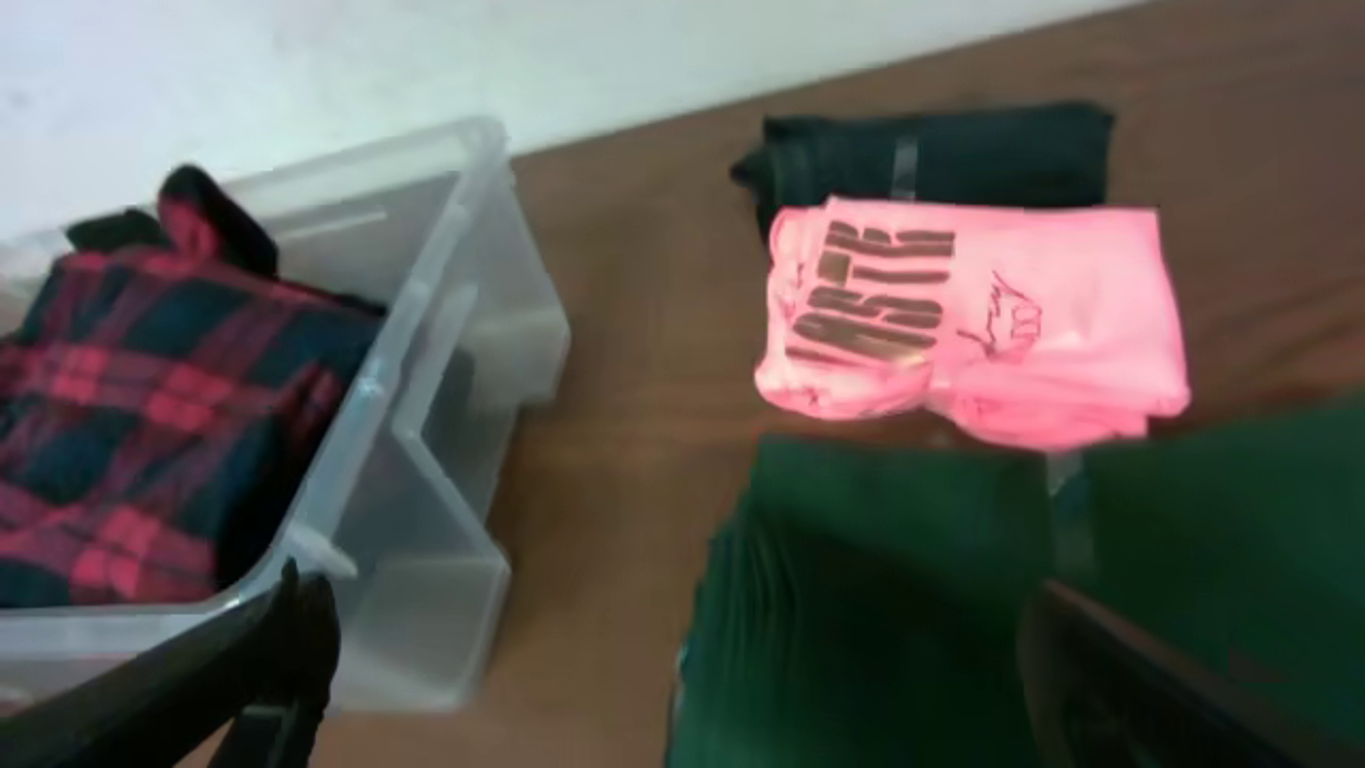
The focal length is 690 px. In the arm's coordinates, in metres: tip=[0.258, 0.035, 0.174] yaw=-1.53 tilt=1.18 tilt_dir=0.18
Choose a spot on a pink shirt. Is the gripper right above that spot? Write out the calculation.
Pink shirt: pixel (971, 321)
Where the gripper would land: below the image
Gap right in the image ≈ 0.086 m
Gap up in the image ≈ 0.190 m
Image right, in the arm's axes = (cos(yaw), sin(yaw)) = (cos(-1.53), sin(-1.53)) = (0.041, -0.999)
Image up, in the arm's axes = (-sin(yaw), cos(yaw)) = (0.999, 0.041)
Move = gap right * image right + gap up * image up = 0.086 * (0.041, -0.999) + 0.190 * (0.999, 0.041) = (0.193, -0.078) m
New position = tip + move = (0.258, 0.035) + (0.193, -0.078) = (0.451, -0.043) m
Length of the move = sqrt(0.193^2 + (-0.078)^2) = 0.208 m
Lined up (within 0.02 m)? 0.208 >= 0.02, so no
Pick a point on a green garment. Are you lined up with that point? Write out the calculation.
Green garment: pixel (896, 609)
Where the gripper would land: below the image
Gap right in the image ≈ 0.028 m
Gap up in the image ≈ 0.062 m
Image right, in the arm's axes = (cos(yaw), sin(yaw)) = (cos(-1.53), sin(-1.53)) = (0.041, -0.999)
Image up, in the arm's axes = (-sin(yaw), cos(yaw)) = (0.999, 0.041)
Move = gap right * image right + gap up * image up = 0.028 * (0.041, -0.999) + 0.062 * (0.999, 0.041) = (0.063, -0.025) m
New position = tip + move = (0.258, 0.035) + (0.063, -0.025) = (0.321, 0.010) m
Length of the move = sqrt(0.063^2 + (-0.025)^2) = 0.068 m
Lined up (within 0.02 m)? 0.068 >= 0.02, so no
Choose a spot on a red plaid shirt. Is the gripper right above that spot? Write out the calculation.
Red plaid shirt: pixel (148, 427)
Where the gripper would land: below the image
Gap right in the image ≈ -0.261 m
Gap up in the image ≈ 0.144 m
Image right, in the arm's axes = (cos(yaw), sin(yaw)) = (cos(-1.53), sin(-1.53)) = (0.041, -0.999)
Image up, in the arm's axes = (-sin(yaw), cos(yaw)) = (0.999, 0.041)
Move = gap right * image right + gap up * image up = -0.261 * (0.041, -0.999) + 0.144 * (0.999, 0.041) = (0.133, 0.267) m
New position = tip + move = (0.258, 0.035) + (0.133, 0.267) = (0.391, 0.302) m
Length of the move = sqrt(0.133^2 + 0.267^2) = 0.298 m
Lined up (within 0.02 m)? 0.298 >= 0.02, so no
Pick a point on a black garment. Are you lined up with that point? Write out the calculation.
Black garment: pixel (937, 148)
Where the gripper would land: below the image
Gap right in the image ≈ 0.103 m
Gap up in the image ≈ 0.326 m
Image right, in the arm's axes = (cos(yaw), sin(yaw)) = (cos(-1.53), sin(-1.53)) = (0.041, -0.999)
Image up, in the arm's axes = (-sin(yaw), cos(yaw)) = (0.999, 0.041)
Move = gap right * image right + gap up * image up = 0.103 * (0.041, -0.999) + 0.326 * (0.999, 0.041) = (0.330, -0.090) m
New position = tip + move = (0.258, 0.035) + (0.330, -0.090) = (0.588, -0.055) m
Length of the move = sqrt(0.330^2 + (-0.090)^2) = 0.342 m
Lined up (within 0.02 m)? 0.342 >= 0.02, so no
